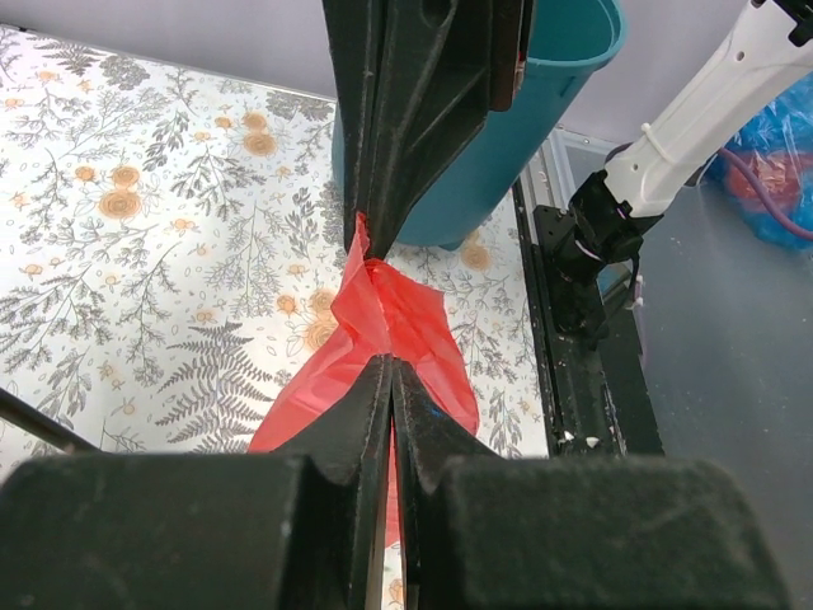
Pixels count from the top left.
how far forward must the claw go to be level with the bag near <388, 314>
The forward offset of the bag near <388, 314> from the gripper's fingertips along the gripper's axis is 2.9 centimetres.

